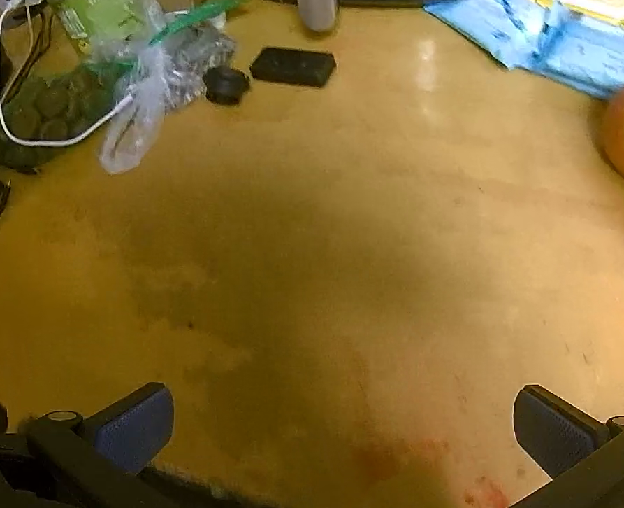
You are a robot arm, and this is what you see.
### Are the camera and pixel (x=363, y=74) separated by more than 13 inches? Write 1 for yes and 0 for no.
1

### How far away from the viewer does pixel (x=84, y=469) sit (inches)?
2.9 inches.

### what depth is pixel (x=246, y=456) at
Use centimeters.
27.5 centimeters.

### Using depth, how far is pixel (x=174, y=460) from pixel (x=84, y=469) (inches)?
9.0 inches.

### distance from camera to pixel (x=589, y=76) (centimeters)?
34.8 centimeters.

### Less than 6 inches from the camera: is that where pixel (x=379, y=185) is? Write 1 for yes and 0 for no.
0

